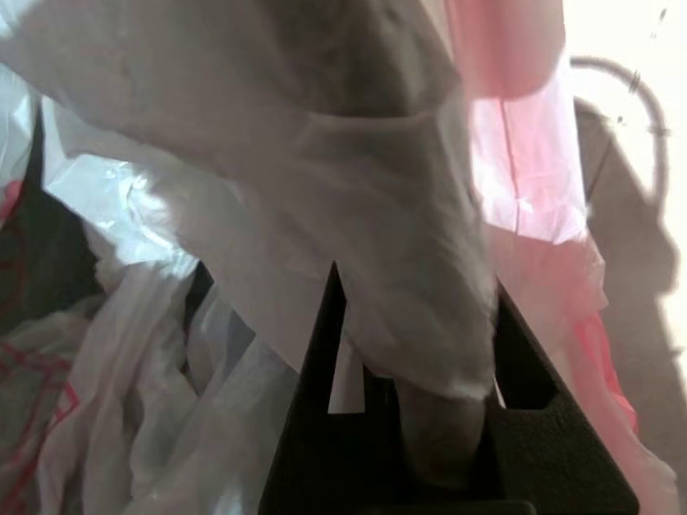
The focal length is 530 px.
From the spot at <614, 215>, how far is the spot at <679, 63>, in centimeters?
9.9
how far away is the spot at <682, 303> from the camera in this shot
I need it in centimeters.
37.8
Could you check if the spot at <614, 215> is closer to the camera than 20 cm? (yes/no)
No.
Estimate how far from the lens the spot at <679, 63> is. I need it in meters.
0.306
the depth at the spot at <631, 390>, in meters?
0.416
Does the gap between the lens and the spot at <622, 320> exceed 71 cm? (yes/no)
No.
